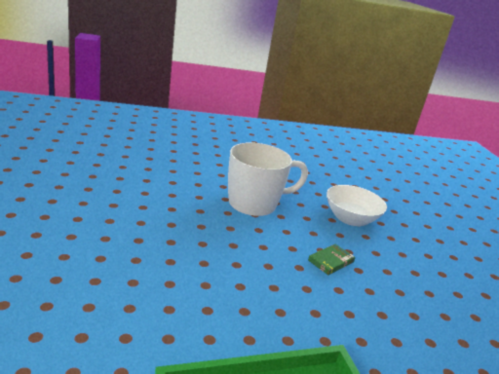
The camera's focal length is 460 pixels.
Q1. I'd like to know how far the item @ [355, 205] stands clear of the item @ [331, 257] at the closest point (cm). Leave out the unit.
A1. 6

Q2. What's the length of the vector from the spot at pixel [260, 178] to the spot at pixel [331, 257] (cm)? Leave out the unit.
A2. 14

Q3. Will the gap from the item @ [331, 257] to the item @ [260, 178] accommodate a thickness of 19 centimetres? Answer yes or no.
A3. no

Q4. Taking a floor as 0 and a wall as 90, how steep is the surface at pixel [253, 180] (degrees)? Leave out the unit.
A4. 87

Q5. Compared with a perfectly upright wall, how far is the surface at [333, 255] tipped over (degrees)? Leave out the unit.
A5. 90

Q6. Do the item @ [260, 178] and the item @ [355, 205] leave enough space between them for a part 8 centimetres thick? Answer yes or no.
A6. no

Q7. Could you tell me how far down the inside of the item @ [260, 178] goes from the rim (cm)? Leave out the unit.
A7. 8

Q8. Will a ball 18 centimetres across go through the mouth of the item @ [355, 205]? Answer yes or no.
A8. no

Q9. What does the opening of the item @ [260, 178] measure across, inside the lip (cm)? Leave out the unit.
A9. 9

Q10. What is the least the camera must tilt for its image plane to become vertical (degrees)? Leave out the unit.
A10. 27

